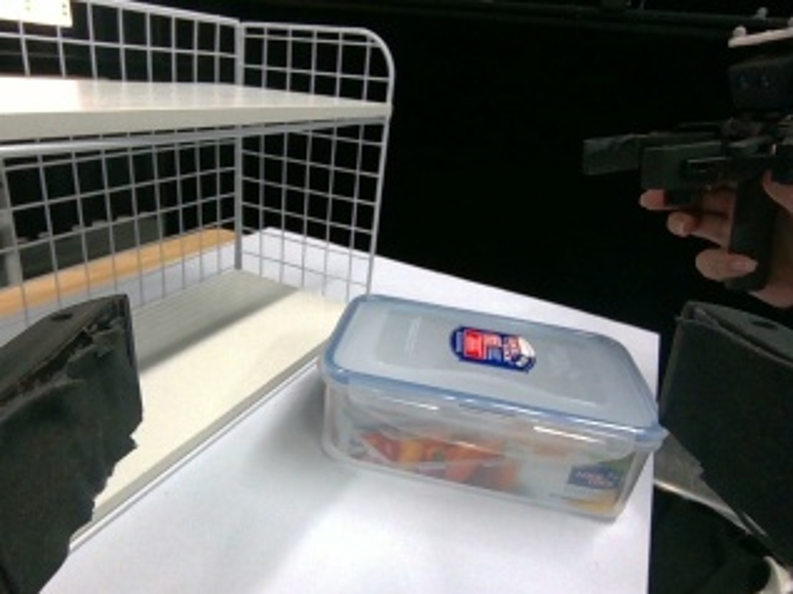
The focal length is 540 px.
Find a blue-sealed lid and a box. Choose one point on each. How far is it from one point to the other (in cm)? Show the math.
Blue-sealed lid: pixel (509, 368), depth ≈ 32.7 cm
Box: pixel (487, 403), depth ≈ 29.0 cm
Difference in the image plane ≈ 2.7 cm
Depth difference = 32.7 − 29.0 = 3.7 cm
Straight-line distance = √(difference in the image plane² + depth difference²) = √(2.7² + 3.7²) = 4.6 cm
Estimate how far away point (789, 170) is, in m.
0.314
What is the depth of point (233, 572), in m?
0.256
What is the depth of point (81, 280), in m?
0.537
